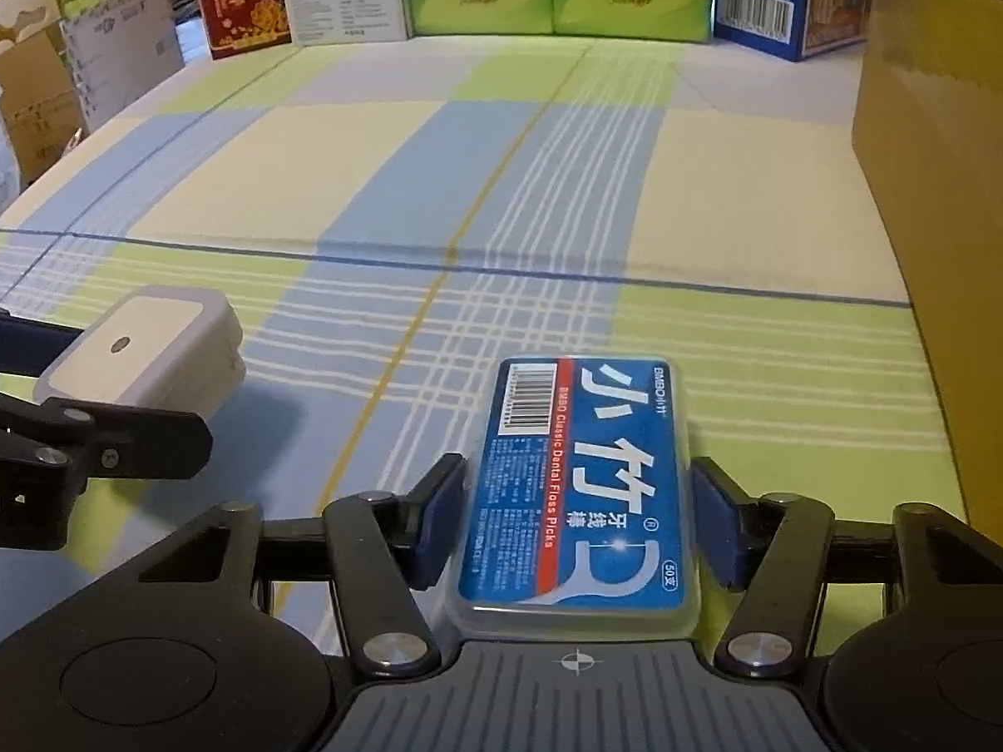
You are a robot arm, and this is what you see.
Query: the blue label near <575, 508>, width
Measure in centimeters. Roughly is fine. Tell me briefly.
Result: The blue label near <575, 508> has a width of 4 centimeters.
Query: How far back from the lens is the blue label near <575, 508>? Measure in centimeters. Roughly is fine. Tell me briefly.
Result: The distance from the camera to the blue label near <575, 508> is 12 centimeters.
